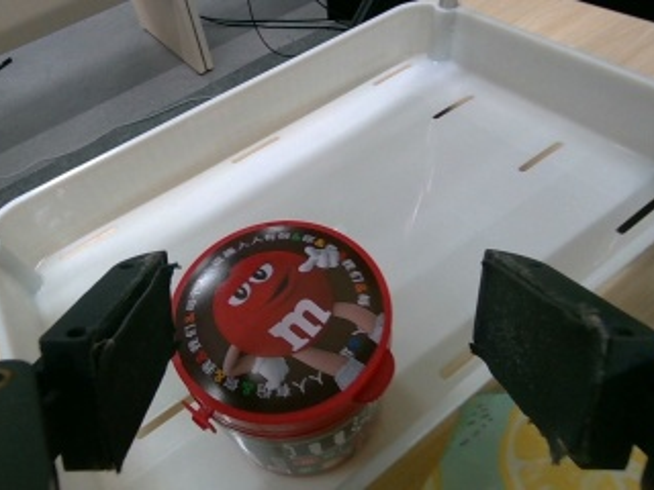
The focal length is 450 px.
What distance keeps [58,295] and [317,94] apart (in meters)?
0.20

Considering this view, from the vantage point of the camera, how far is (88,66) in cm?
182.6

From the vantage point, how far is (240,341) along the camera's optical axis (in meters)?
0.12

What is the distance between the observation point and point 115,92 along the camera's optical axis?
167.0cm

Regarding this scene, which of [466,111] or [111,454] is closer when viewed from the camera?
[111,454]

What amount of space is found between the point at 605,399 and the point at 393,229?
6.79 inches

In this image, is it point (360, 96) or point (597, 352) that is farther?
point (360, 96)

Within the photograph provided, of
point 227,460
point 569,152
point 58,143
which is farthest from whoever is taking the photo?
point 58,143

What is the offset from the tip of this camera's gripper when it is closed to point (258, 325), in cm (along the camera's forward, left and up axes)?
(0.5, 1.8, -1.4)

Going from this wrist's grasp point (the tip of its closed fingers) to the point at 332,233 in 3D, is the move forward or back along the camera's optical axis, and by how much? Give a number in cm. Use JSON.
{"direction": "forward", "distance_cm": 2.3}

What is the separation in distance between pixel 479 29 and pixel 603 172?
11.9 centimetres

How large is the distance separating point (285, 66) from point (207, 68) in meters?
1.47

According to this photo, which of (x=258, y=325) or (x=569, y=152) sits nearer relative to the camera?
(x=258, y=325)

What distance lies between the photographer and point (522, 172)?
25.0 centimetres

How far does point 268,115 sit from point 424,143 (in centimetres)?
10.1

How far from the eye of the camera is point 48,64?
1881 millimetres

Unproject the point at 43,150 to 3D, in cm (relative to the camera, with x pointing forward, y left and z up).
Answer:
(150.9, 102.0, 34.3)

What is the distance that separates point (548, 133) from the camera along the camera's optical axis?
266mm

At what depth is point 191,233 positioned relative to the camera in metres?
0.25

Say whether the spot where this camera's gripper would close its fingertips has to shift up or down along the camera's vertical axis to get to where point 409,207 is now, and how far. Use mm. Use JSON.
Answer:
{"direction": "up", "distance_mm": 28}

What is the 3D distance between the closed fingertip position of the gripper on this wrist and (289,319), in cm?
1.7

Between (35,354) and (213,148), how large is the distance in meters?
0.15

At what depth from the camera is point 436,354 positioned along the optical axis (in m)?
0.19

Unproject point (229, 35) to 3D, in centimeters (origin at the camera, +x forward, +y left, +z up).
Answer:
(173.7, 38.9, 83.6)

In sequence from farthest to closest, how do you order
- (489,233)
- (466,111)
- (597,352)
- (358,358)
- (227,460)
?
(466,111)
(489,233)
(227,460)
(358,358)
(597,352)

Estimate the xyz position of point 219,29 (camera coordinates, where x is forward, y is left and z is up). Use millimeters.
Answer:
(1777, 440, 882)

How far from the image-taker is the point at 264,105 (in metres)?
0.28
